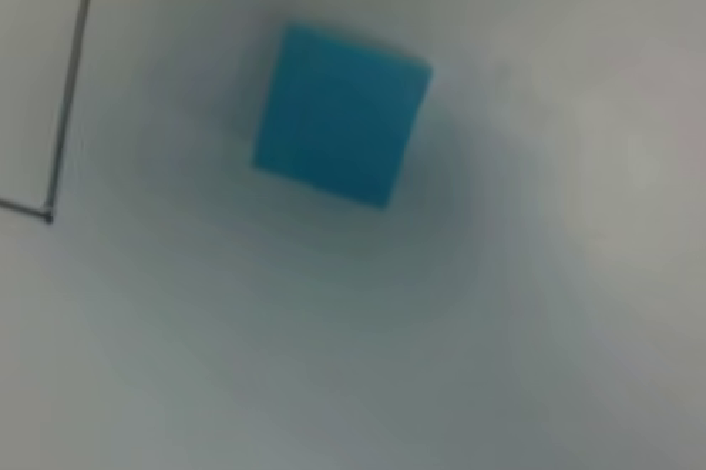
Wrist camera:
1. Judging by the image, how wide do you think the matte cyan-blue cube is? Roughly is fine. Don't use digits.
four centimetres
